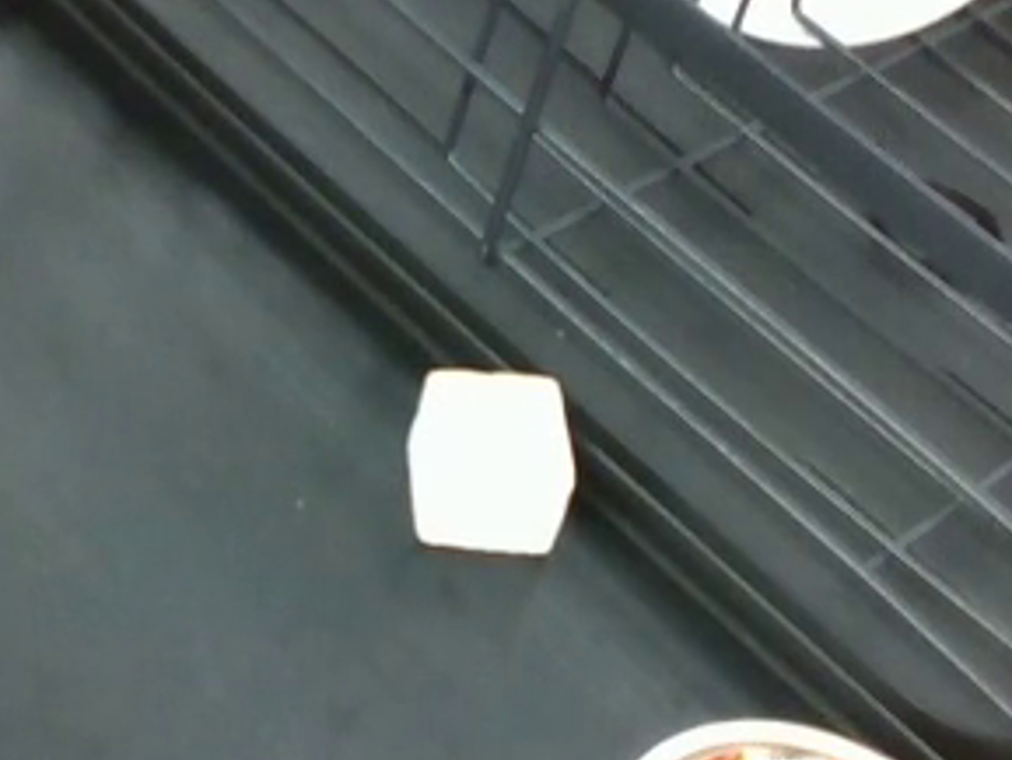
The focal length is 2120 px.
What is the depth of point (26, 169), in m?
0.58
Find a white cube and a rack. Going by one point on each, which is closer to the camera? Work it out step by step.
White cube: at (488, 443), depth ≈ 51.9 cm
Rack: at (1003, 383), depth ≈ 60.5 cm
Compare the depths: 51.9 < 60.5
Closer: white cube
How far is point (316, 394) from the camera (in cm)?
55.5
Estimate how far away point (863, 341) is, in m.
0.60
